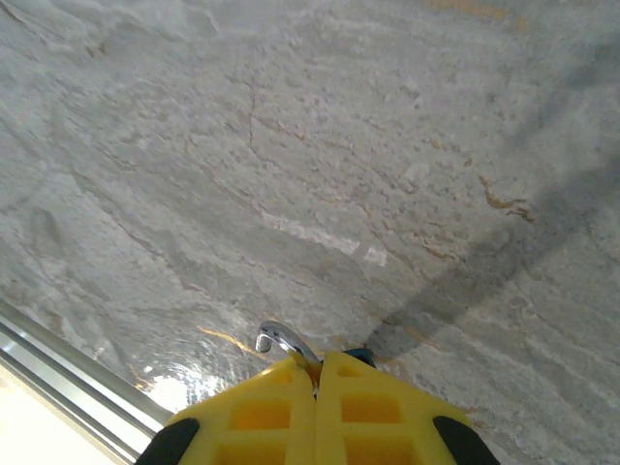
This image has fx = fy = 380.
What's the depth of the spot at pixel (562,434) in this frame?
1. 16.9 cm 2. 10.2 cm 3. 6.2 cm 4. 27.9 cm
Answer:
2.
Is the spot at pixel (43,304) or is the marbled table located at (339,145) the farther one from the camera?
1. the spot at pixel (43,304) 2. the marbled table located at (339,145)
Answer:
1.
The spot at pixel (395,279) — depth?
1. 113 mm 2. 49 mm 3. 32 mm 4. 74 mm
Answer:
1.
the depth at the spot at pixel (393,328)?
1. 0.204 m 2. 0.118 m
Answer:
2.
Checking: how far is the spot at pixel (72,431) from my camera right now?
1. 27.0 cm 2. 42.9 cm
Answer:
1.
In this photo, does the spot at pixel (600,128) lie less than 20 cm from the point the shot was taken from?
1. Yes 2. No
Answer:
1.
